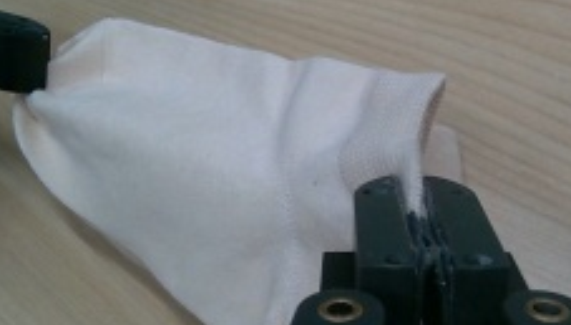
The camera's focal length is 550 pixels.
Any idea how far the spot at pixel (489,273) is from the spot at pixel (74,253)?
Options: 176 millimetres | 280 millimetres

176 millimetres

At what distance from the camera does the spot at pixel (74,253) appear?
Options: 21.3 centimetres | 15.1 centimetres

21.3 centimetres

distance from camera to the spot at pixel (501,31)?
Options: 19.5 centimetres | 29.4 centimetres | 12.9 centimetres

19.5 centimetres

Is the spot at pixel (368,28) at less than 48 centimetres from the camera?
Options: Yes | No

Yes

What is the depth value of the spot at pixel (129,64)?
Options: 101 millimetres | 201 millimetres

201 millimetres

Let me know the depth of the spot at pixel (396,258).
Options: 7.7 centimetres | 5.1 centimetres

7.7 centimetres

